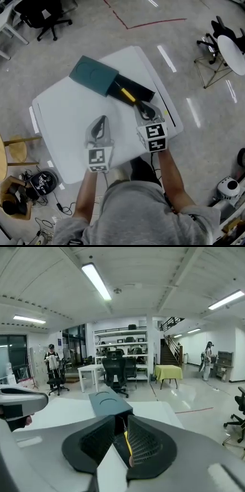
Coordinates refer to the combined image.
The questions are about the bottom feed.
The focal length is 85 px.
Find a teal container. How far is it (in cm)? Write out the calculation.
Location: (109, 402)
Edge pixels: (93, 410), (124, 400)
Apparent size = sqrt((124 - 93)**2 + (410 - 400)**2) = 33 px
Actual size ~ 14.6 cm
Distance = focal length * actual size / apparent size = 85 * 14.6 / 33 = 37.6 cm
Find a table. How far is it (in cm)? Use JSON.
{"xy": [66, 405], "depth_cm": 46.0}
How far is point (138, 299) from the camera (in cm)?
219.2
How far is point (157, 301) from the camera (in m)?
2.21
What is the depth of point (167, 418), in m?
0.34
